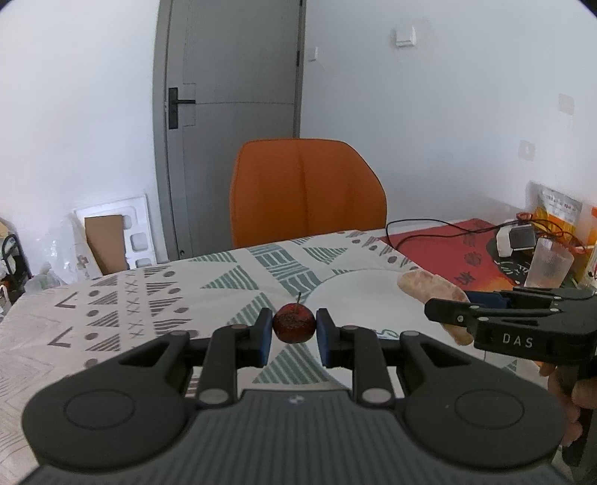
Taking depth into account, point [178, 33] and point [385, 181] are 1352 millimeters apart.
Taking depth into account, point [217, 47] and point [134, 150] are 744 millimeters apart.
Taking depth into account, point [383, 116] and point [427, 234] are 697 millimeters apart.
